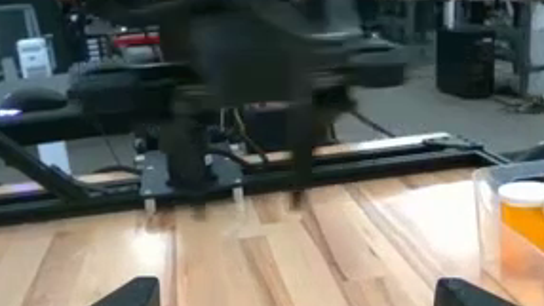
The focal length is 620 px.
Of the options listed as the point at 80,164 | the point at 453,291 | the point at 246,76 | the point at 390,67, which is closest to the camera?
the point at 453,291

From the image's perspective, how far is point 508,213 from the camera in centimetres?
50.5

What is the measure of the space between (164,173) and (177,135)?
7.8 centimetres

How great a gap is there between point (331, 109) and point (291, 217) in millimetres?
350

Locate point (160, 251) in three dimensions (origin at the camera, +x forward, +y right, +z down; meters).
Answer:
(0.617, -0.114, 0.101)

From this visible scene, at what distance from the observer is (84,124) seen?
111.0cm

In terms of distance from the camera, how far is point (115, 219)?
0.719 m

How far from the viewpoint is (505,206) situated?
507 mm

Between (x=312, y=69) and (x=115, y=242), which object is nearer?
(x=312, y=69)

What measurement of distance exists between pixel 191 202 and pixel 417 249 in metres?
0.296

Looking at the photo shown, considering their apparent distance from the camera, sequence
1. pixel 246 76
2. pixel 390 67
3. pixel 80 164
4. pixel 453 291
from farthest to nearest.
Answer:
pixel 80 164
pixel 390 67
pixel 246 76
pixel 453 291

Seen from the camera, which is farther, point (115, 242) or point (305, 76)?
point (115, 242)

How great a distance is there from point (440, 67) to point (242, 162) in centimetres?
423.1

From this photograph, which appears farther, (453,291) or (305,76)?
(305,76)

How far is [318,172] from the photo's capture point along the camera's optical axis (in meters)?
0.793

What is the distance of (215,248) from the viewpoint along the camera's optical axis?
2.029 ft

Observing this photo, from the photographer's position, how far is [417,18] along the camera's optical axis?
486.0 centimetres

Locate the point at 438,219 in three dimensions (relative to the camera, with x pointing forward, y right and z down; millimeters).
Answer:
(651, 175, 71)

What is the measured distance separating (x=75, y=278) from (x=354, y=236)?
0.913 ft

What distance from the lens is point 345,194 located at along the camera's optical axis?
2.443 ft

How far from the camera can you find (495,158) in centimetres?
80.0

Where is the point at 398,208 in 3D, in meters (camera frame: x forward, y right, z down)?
(0.689, 0.141, 0.063)

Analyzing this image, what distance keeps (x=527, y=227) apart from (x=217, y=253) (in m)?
0.283
